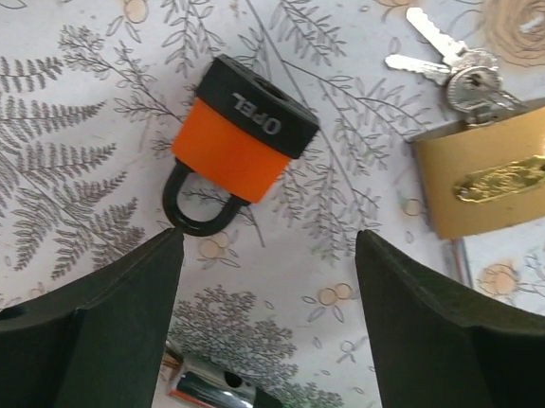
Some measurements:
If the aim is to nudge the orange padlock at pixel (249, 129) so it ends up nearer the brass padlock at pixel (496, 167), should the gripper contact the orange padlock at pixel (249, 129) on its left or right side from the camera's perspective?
left

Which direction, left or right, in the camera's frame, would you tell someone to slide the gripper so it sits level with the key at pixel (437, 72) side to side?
right

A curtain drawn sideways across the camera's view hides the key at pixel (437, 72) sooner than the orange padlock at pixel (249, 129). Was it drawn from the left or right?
right

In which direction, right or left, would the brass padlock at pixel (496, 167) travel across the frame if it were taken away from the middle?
right

